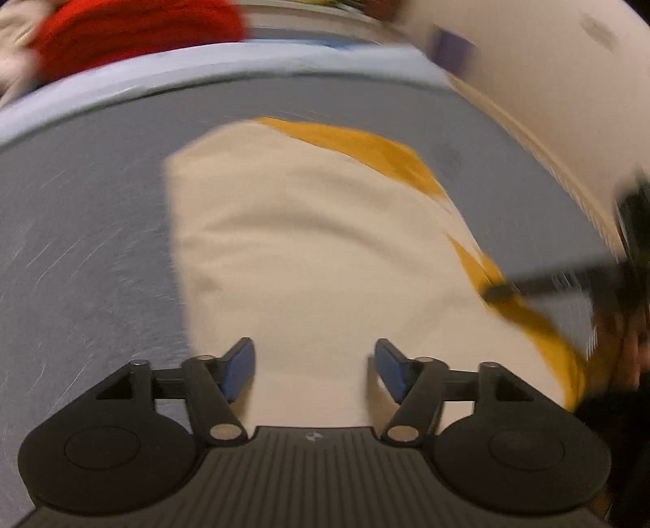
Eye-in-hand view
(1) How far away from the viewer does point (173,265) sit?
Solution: 10.2 inches
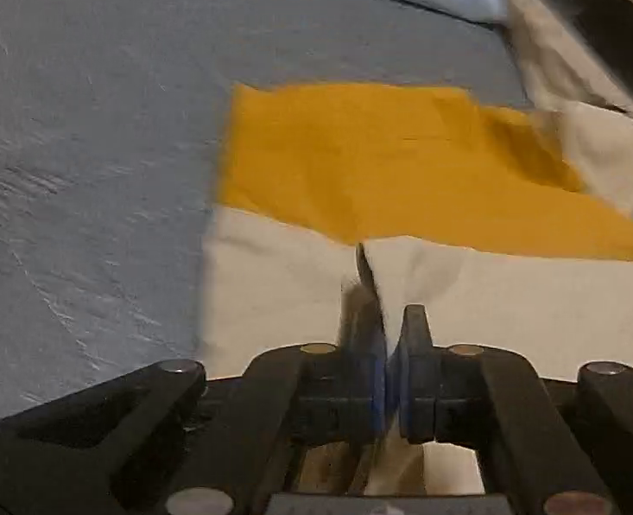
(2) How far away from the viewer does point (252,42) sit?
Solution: 15.9 inches
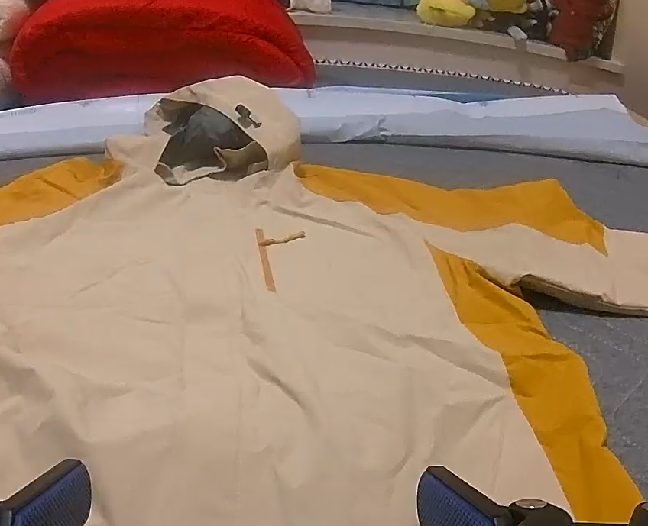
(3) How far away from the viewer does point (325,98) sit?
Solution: 40.6 inches
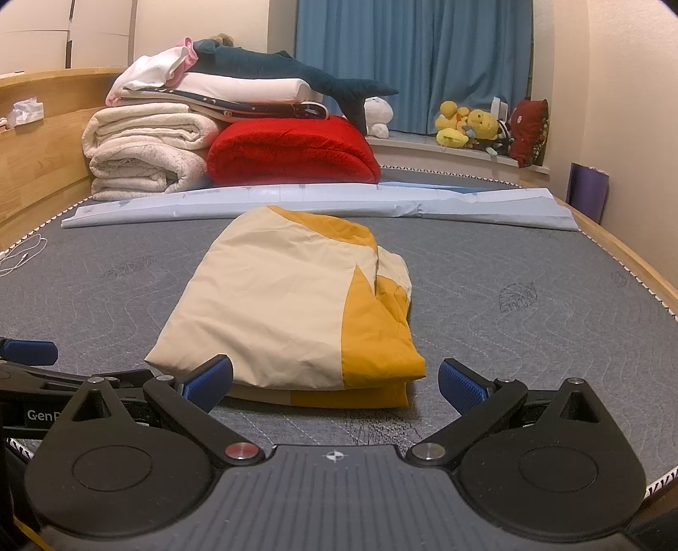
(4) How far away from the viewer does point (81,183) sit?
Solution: 38.5 inches
